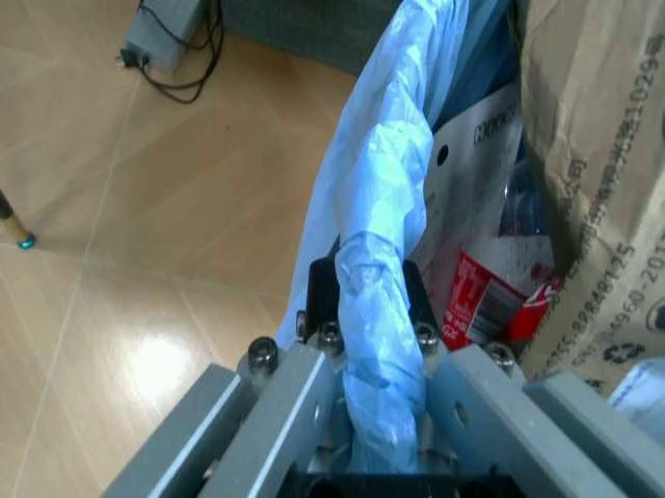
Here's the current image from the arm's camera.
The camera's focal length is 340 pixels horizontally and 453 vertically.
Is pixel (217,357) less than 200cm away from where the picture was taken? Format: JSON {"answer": true}
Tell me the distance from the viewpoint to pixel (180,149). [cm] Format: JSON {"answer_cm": 93.9}
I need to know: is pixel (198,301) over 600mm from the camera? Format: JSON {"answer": true}
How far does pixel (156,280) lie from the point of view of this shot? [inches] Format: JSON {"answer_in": 32.8}
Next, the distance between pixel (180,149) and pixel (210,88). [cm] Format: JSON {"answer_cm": 17.9}
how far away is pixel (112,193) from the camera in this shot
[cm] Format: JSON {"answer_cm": 86.8}
